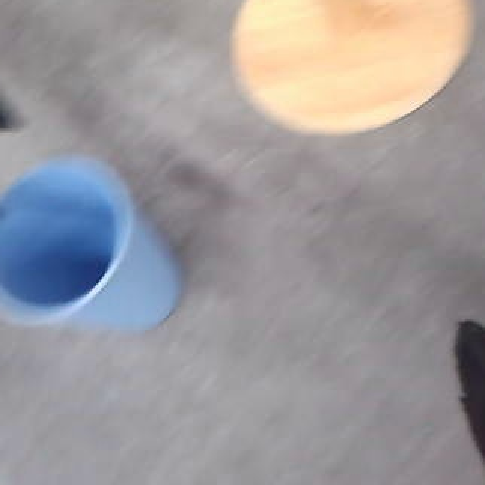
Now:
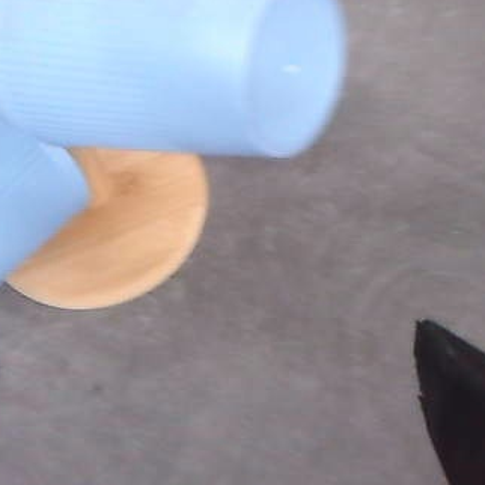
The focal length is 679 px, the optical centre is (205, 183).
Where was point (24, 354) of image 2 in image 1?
[256, 167]
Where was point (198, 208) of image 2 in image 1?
[454, 50]
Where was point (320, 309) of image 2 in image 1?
out of view
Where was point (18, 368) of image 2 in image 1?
[249, 178]
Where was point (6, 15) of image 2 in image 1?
out of view
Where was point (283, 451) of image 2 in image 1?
out of view
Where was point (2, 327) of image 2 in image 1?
[240, 141]
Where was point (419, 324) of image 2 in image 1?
on the gripper
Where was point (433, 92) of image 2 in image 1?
out of view
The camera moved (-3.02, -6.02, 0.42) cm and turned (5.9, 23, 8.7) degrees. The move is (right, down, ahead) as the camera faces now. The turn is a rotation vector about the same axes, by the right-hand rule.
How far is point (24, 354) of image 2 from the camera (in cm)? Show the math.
Same point in image 1: (256, 167)
Lens distortion: small
Corrected for the turn = (256, 167) rotated by (-5.9, -23, -8.7) degrees = (-22, 253)
Parallax in y = 253 - 354 = -101 px
Pixels from centre = 253 - 183 = 70 px
Depth = (focal length · move down - pixels from centre · move ahead) / parallax = (679 · (-6.02) - 70 · 0.42) / (-101) = (-4087.58 - 29.4) / (-101) = -4116.98 / (-101) = 40.8 cm
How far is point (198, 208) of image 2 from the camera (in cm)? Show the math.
Same point in image 1: (454, 50)
Lens distortion: small
Corrected for the turn = (454, 50) rotated by (-5.9, -23, -8.7) degrees = (154, 114)
Parallax in y = 114 - 208 = -94 px
Pixels from centre = 114 - 183 = -69 px
Depth = (focal length · move down - pixels from centre · move ahead) / parallax = (679 · (-6.02) - (-69) · 0.42) / (-94) = (-4087.58 - (-28.98)) / (-94) = -4058.6 / (-94) = 43.2 cm
